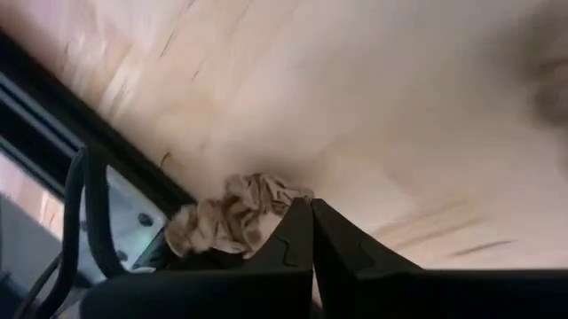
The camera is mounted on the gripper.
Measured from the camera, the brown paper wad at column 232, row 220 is 13.5 cm away.
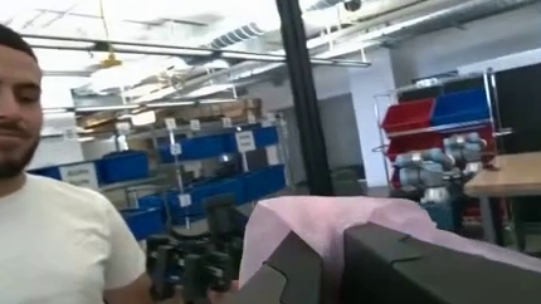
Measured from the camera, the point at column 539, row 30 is 430.7 cm away.
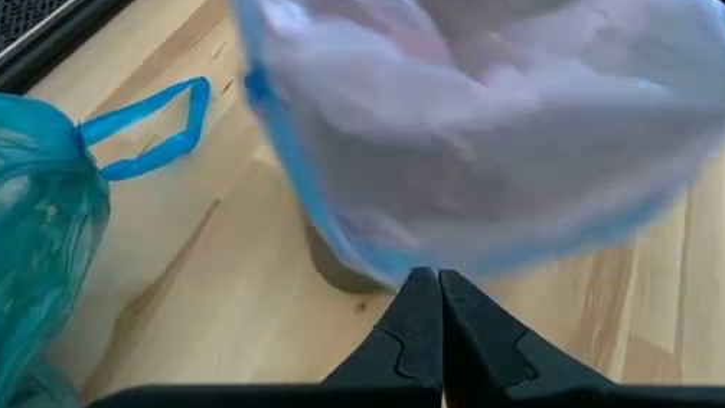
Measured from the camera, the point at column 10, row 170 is 24.1 cm away.
